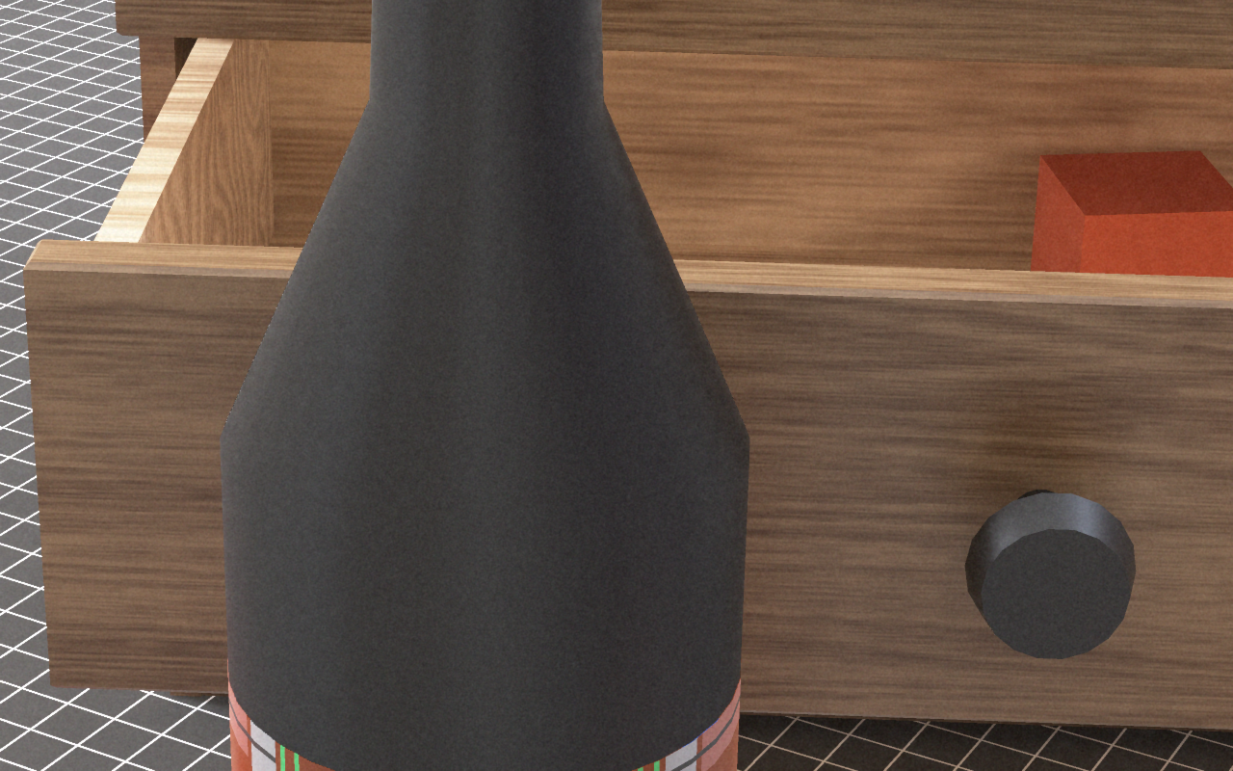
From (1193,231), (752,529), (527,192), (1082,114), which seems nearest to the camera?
(527,192)

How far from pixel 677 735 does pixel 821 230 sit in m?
0.313

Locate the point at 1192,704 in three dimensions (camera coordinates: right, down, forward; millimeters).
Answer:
(100, 56, 528)

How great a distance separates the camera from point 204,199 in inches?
24.56

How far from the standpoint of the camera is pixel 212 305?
0.503 meters

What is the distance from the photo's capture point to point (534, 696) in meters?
0.410

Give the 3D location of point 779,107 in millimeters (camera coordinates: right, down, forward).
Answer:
(38, -65, 712)

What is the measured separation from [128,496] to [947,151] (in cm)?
26.5

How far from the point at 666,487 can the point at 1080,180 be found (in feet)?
0.915

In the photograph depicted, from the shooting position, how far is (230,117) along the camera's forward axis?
655 mm

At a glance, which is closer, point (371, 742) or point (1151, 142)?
point (371, 742)

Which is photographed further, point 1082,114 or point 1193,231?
point 1082,114

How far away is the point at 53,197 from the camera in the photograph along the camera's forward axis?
102.8 centimetres

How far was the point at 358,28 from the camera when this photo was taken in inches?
22.58

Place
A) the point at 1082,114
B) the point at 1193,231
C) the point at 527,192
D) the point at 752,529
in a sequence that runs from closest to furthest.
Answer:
the point at 527,192 < the point at 752,529 < the point at 1193,231 < the point at 1082,114

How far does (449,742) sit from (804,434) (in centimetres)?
11.8

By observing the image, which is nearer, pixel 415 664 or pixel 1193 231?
pixel 415 664

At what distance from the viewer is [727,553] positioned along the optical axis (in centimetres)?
42.6

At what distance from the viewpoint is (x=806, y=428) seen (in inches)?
20.03

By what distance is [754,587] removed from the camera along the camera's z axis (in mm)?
522

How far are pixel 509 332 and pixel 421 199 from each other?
0.84 inches

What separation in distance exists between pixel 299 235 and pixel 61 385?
220 mm

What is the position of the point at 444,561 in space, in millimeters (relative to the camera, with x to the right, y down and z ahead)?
(-23, 23, 401)
